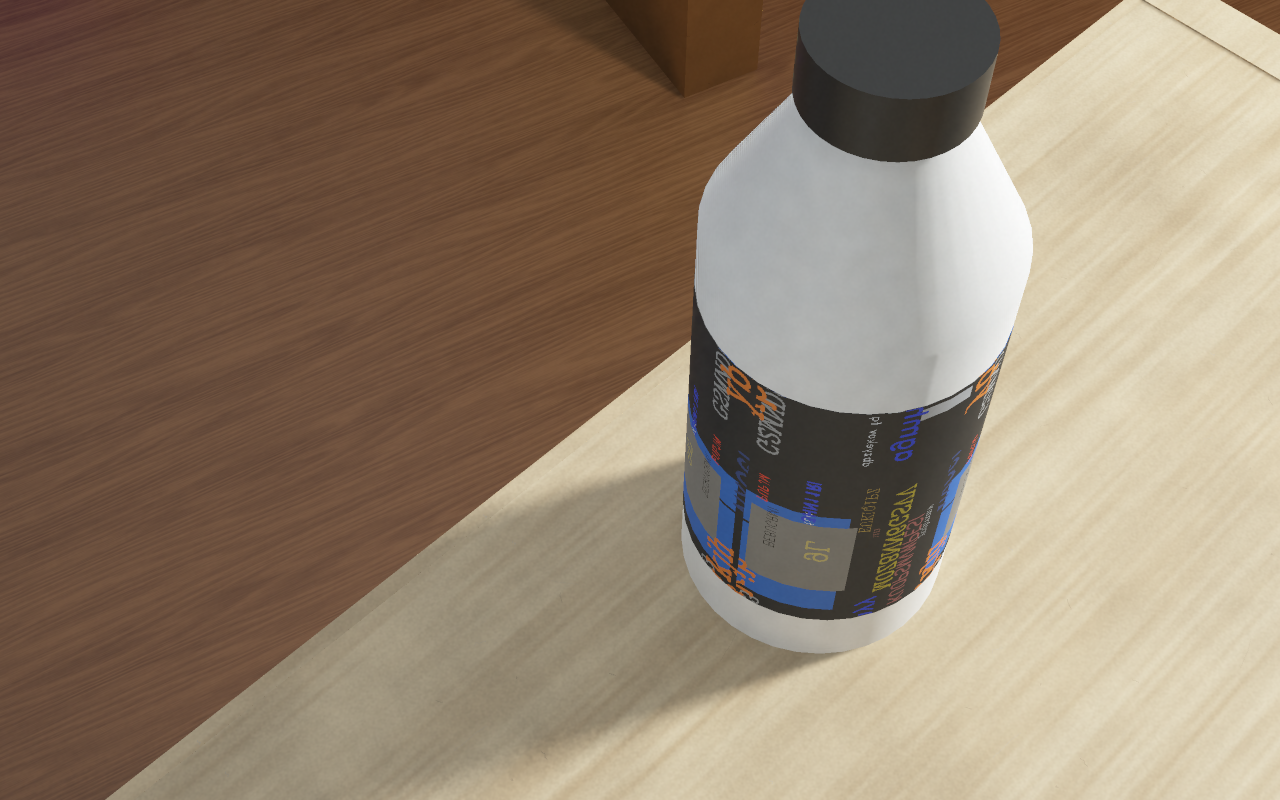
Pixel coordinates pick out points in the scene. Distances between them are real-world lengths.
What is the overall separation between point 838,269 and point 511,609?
0.129 metres

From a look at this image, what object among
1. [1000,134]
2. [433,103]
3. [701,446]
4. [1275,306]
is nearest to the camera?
[701,446]

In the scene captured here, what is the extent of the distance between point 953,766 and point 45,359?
1.777 meters

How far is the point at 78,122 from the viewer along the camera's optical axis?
7.103 feet

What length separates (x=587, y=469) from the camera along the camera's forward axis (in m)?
0.379

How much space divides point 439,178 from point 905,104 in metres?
1.908

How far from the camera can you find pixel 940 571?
364 mm

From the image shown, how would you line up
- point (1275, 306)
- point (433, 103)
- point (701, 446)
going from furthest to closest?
point (433, 103) > point (1275, 306) > point (701, 446)

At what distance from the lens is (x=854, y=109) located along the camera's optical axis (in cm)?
24.5

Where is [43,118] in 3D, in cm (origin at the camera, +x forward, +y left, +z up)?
(216.9, 77.5, 36.6)

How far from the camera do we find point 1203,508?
1.227 feet

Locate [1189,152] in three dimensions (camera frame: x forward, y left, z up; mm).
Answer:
(438, -144, 65)

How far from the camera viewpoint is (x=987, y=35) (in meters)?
0.248

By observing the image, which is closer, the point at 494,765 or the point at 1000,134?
the point at 494,765

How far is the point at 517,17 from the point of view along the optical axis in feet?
7.504

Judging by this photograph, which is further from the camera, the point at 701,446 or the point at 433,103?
the point at 433,103

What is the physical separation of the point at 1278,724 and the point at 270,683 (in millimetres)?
208

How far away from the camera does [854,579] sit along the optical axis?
0.327 metres

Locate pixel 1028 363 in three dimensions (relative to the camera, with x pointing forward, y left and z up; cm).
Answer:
(39.7, -9.2, 0.9)

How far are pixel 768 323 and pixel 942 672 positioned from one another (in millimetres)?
113

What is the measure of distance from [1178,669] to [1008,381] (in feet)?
0.260

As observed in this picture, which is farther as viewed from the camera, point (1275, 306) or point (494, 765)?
point (1275, 306)

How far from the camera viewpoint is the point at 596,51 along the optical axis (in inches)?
88.54
